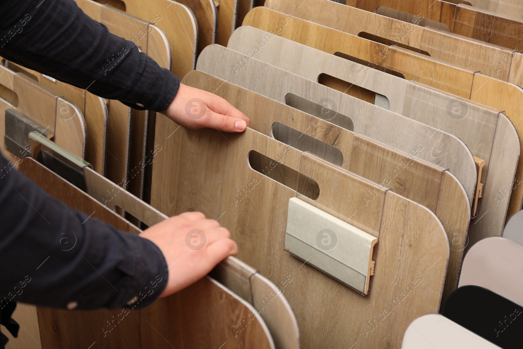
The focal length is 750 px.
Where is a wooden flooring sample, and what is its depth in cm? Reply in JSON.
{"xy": [412, 105], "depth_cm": 90.0}
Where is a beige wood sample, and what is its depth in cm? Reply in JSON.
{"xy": [358, 160], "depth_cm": 86.6}
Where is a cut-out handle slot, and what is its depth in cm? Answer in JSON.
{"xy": [306, 143], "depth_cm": 93.7}
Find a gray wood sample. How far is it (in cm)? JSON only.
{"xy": [343, 110], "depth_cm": 91.8}
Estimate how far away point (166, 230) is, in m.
0.775
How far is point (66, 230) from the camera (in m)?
0.690
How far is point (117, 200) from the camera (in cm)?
88.7
